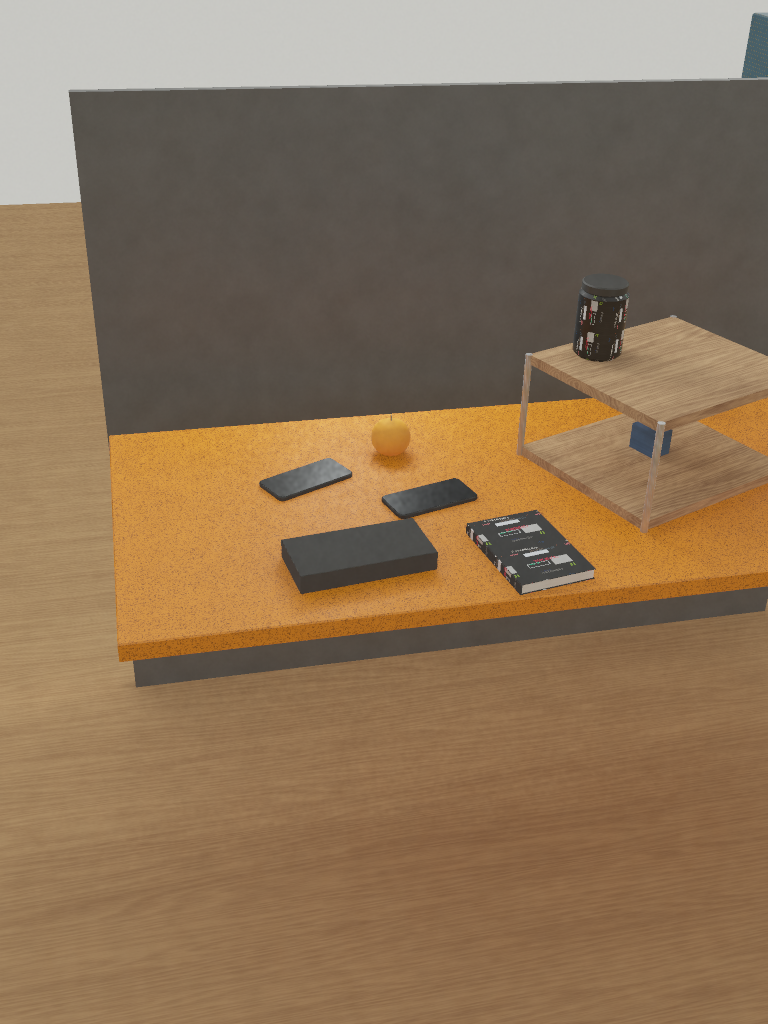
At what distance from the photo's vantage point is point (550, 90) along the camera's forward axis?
81.83 inches

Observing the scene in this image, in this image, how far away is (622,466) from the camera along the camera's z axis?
189.0cm

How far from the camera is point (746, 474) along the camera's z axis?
1876 mm

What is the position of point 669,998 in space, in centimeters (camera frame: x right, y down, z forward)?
(47.8, 81.4, 189.8)

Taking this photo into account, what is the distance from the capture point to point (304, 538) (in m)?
1.646

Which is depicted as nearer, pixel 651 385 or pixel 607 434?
pixel 651 385

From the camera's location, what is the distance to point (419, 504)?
1.783 meters

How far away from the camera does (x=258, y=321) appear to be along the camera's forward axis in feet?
7.150

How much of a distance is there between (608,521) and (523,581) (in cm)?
25.1

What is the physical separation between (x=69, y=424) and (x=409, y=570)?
91.91 inches

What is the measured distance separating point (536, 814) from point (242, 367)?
105.6 cm

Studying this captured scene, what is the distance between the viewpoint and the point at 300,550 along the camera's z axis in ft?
5.310

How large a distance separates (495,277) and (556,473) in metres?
0.540

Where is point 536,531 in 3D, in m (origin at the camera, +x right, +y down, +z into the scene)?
(0.229, 0.029, 1.704)

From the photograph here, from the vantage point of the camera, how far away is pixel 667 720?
2501mm

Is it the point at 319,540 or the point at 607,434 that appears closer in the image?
the point at 319,540
